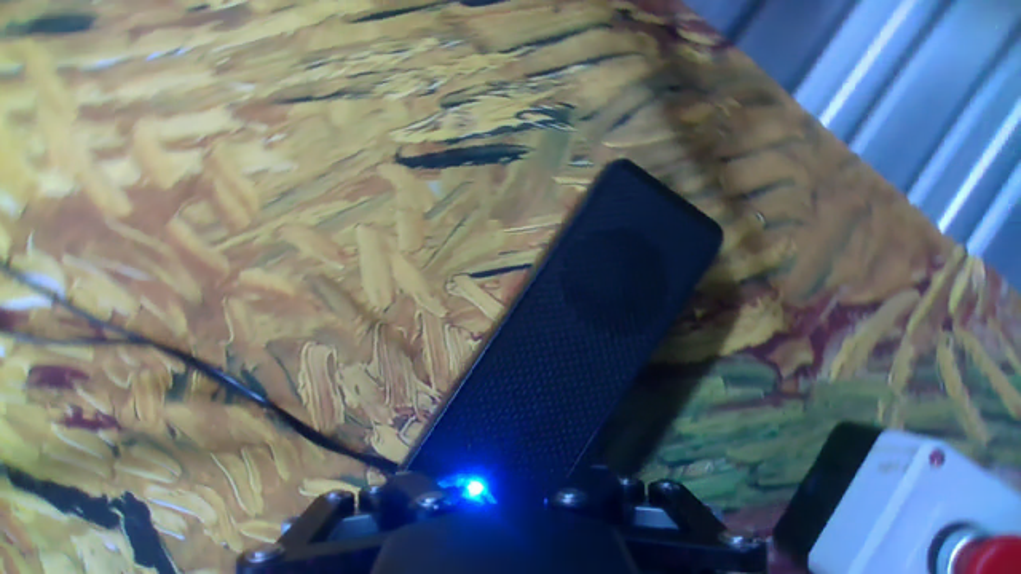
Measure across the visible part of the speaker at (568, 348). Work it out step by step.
Real span: about 5.7 cm
Edge pixels: (509, 309), (627, 388)
Apparent span = sqrt((627 - 509)^2 + (388 - 309)^2) = 142 px
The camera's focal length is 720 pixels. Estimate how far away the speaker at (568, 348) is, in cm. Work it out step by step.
Distance = focal length * real span / apparent span = 720 * 5.7 / 142 = 28.9 cm
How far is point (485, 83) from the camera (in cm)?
33.9
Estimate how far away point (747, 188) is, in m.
0.35
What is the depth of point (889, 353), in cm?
34.9
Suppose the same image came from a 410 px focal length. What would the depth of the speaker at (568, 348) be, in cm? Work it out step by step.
Distance = focal length * real span / apparent span = 410 * 5.7 / 142 = 16.5 cm
